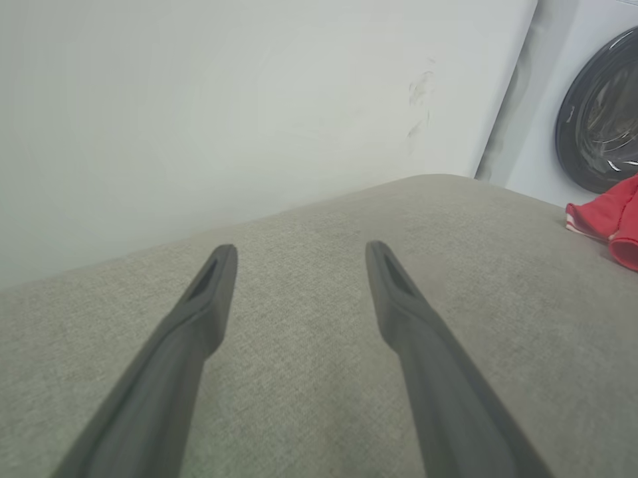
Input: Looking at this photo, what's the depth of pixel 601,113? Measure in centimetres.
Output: around 78.5 cm
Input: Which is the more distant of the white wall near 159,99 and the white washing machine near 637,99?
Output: the white washing machine
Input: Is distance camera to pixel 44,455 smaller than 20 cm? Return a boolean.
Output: true
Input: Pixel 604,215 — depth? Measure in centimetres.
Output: around 34.0 cm
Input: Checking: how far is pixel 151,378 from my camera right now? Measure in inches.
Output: around 2.4 in
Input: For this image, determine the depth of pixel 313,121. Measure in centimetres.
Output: around 51.4 cm
